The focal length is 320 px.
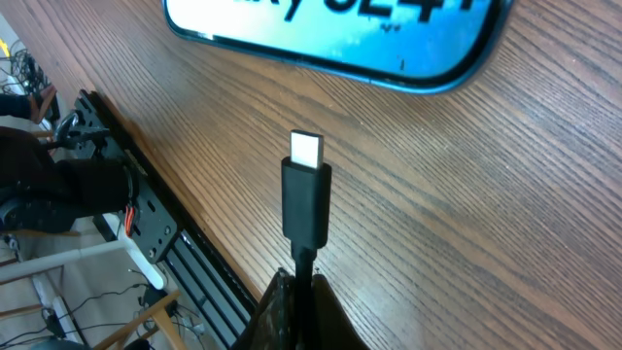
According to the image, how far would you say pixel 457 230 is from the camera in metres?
0.238

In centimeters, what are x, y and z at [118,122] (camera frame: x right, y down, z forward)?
(-25.0, -6.8, 41.2)

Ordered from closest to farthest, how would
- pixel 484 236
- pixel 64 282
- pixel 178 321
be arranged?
1. pixel 484 236
2. pixel 178 321
3. pixel 64 282

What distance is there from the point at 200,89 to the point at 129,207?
159 mm

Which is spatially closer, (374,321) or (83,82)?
(374,321)

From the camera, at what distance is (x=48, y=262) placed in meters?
1.514

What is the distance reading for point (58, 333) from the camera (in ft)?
6.839

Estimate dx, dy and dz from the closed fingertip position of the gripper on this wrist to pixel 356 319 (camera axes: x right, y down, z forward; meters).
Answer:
(0.043, 0.094, 0.184)

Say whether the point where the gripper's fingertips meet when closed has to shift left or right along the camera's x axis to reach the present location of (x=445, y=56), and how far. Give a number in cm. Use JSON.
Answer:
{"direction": "right", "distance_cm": 2.0}

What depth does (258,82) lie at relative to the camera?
310 millimetres

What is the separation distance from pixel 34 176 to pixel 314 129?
0.771ft

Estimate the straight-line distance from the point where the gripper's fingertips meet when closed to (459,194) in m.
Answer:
0.182

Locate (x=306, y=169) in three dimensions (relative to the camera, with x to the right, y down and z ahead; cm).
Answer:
(0.0, -0.1, 8.2)

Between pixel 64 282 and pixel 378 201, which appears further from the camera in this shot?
pixel 64 282

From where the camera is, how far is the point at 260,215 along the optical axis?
1.042 ft

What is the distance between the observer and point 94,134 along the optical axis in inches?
14.75

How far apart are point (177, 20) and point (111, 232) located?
2.002 meters

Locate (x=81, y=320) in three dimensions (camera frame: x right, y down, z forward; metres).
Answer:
(-1.425, 0.921, 1.959)

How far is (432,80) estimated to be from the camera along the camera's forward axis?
4.6 cm

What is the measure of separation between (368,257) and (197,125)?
0.228 m

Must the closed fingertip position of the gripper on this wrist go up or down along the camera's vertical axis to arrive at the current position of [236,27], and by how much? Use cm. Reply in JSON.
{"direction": "up", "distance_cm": 6.5}

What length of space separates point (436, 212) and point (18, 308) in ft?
10.396

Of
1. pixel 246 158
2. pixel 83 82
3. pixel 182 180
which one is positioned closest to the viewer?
pixel 246 158

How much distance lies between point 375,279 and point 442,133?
132 mm

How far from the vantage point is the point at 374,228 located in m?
0.267

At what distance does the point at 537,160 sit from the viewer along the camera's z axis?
0.698ft

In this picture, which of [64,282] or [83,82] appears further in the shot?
[64,282]
